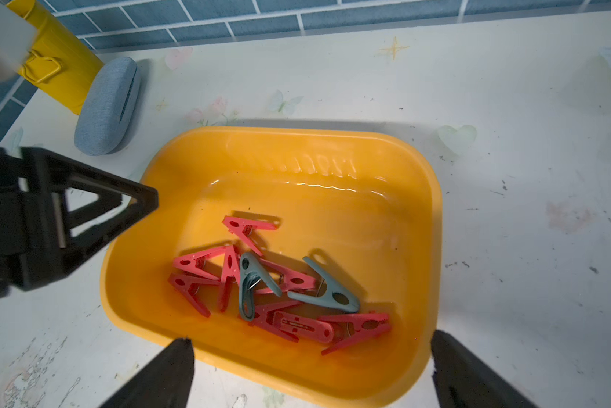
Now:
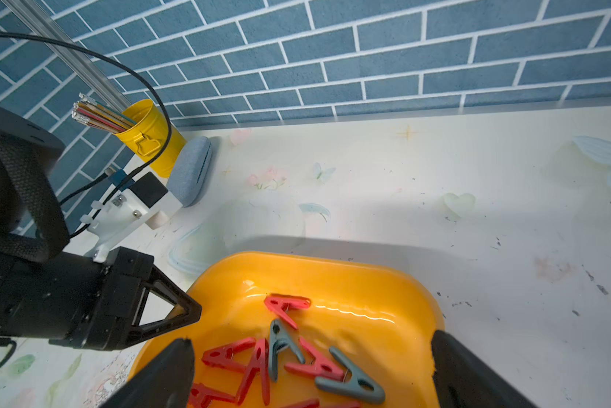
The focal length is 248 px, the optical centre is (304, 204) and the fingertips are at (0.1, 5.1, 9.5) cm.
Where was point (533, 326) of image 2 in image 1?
[543, 288]
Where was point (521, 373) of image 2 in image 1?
[526, 344]
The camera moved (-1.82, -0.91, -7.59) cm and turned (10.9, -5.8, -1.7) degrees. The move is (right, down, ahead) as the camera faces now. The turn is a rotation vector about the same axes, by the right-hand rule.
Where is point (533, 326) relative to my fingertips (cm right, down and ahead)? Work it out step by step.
In image 1: (543, 288)
Lens distortion: small
Without the rotation = (543, 288) rotated by (-10.9, 5.8, 1.7) degrees = (622, 369)
Parallax in x = 622 - 533 = 89 px
Pixels from centre = 622 - 304 = 318 px
Depth = (focal length * move right - pixels from centre * move ahead) / parallax = (248 * (-1.82) - 318 * (-7.59)) / 89 = (-451.36 - (-2413.62)) / 89 = 1962.26 / 89 = 22.0 cm
Right of the camera ≈ 20.4 cm
Down from the camera ≈ 10.2 cm
Offset = (right, down, depth) - fingertips = (20.4, 10.2, 22.0) - (0.1, 5.1, 9.5) = (20.3, 5.1, 12.5) cm
Between the fingers? no
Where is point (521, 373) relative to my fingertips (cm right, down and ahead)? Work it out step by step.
In image 1: (526, 344)
Lens distortion: small
Without the rotation = (526, 344) rotated by (-10.9, 5.8, 1.7) degrees = (612, 447)
Parallax in x = 612 - 521 = 91 px
Pixels from centre = 612 - 304 = 308 px
Depth = (focal length * move right - pixels from centre * move ahead) / parallax = (248 * (-1.82) - 308 * (-7.59)) / 91 = (-451.36 - (-2337.72)) / 91 = 1886.36 / 91 = 20.7 cm
Right of the camera ≈ 18.2 cm
Down from the camera ≈ 13.2 cm
Offset = (right, down, depth) - fingertips = (18.2, 13.2, 20.7) - (0.1, 5.1, 9.5) = (18.1, 8.1, 11.2) cm
Between the fingers? no
